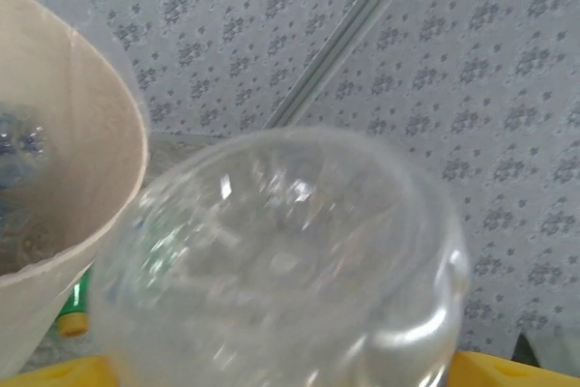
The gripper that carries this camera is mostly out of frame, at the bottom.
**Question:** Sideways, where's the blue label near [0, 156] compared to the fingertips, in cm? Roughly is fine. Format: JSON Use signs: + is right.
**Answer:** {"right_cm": -21}

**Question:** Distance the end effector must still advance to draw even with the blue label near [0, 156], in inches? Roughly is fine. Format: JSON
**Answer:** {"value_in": 8}

